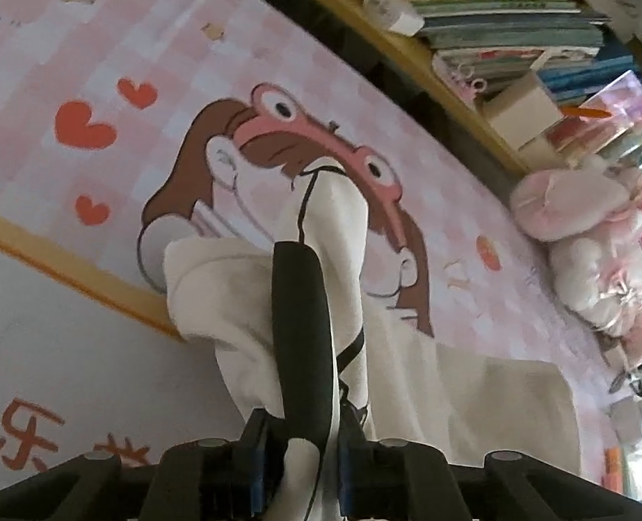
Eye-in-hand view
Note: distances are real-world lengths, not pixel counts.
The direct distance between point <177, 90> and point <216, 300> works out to 179 mm.
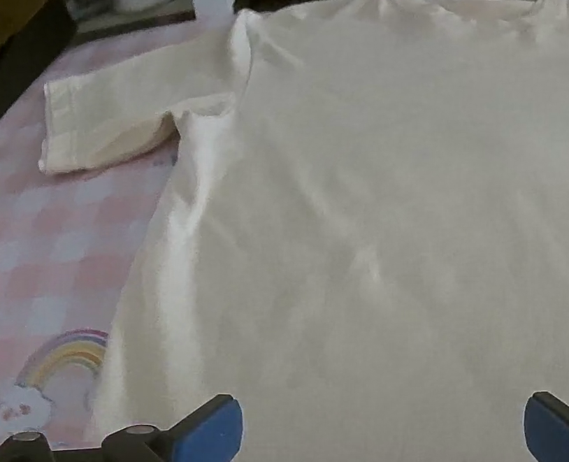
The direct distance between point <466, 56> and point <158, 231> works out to 284 mm.
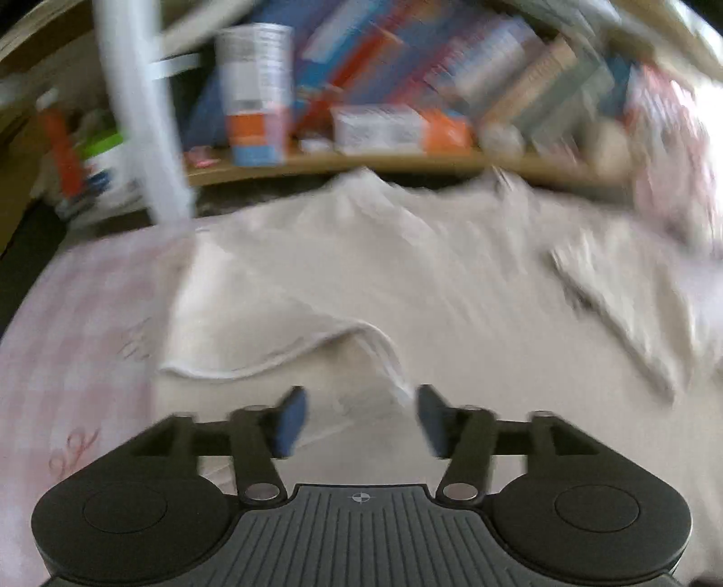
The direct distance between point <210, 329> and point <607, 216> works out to 457 mm.
